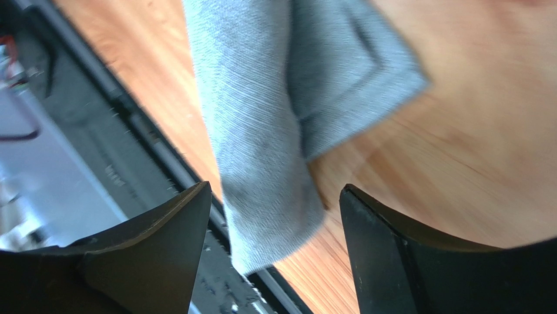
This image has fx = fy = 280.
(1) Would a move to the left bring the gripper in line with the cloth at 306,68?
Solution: Nope
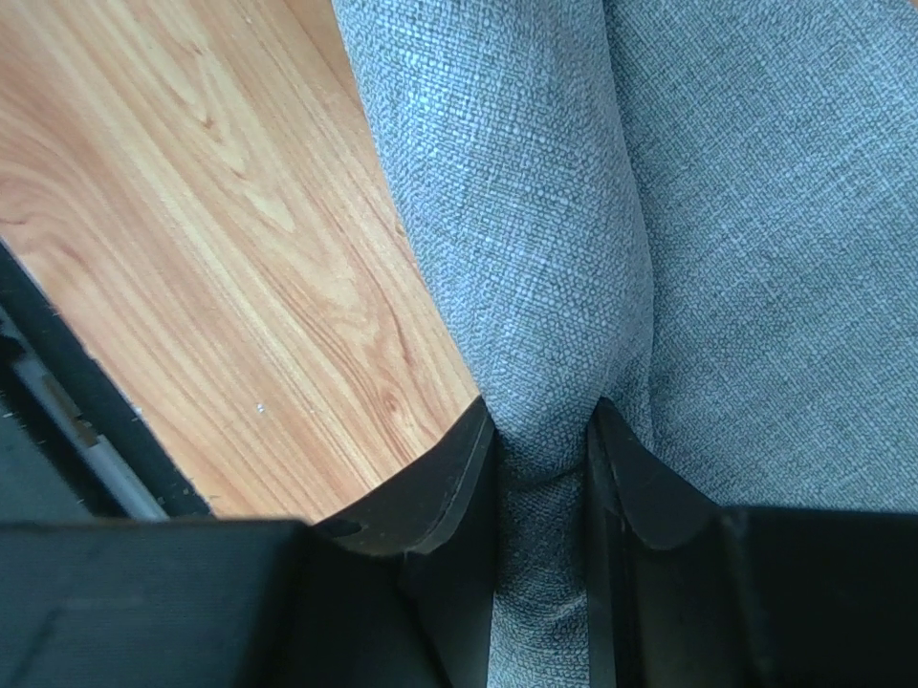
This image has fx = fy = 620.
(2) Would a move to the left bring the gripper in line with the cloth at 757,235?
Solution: Nope
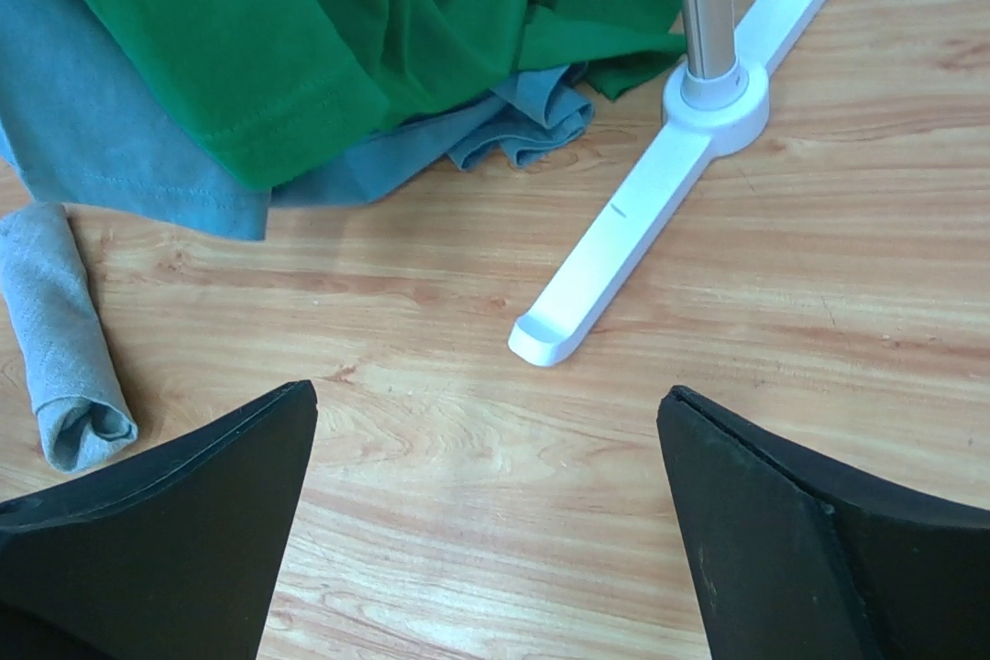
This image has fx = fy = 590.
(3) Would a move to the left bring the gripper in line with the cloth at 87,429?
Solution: Yep
